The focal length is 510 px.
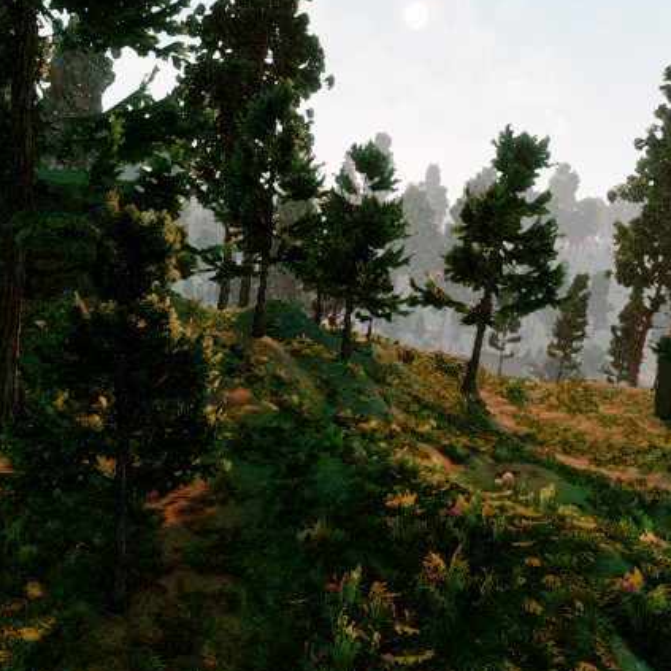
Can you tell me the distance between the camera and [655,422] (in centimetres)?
2258

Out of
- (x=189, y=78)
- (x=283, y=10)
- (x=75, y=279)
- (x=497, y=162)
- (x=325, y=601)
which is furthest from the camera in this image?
(x=283, y=10)

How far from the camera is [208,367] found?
461 centimetres

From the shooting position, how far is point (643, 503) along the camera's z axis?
43.0 ft

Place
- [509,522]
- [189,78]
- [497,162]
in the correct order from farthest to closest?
[189,78], [497,162], [509,522]

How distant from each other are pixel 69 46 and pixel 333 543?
28.5ft

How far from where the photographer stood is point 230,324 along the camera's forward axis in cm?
1888

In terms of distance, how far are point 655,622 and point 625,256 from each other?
62050 millimetres

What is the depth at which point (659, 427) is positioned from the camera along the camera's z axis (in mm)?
22339

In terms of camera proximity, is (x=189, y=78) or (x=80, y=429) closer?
(x=80, y=429)

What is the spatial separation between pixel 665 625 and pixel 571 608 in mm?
775

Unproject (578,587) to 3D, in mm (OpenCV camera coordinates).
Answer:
(2115, 2194, 4643)

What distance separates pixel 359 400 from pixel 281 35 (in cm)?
2565

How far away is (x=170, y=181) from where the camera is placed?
20.9ft

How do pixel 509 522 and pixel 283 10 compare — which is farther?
pixel 283 10

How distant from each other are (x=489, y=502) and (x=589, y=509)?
22.8ft

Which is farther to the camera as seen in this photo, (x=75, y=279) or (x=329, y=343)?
(x=329, y=343)

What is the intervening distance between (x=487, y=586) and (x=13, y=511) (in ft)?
17.3

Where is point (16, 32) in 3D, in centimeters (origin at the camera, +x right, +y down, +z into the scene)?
(-483, -459, 729)

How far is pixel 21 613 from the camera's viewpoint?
177 inches

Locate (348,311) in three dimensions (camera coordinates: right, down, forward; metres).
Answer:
(0.34, -0.74, 14.86)

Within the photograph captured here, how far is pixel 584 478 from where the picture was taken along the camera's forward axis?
45.0ft

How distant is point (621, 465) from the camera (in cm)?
1718
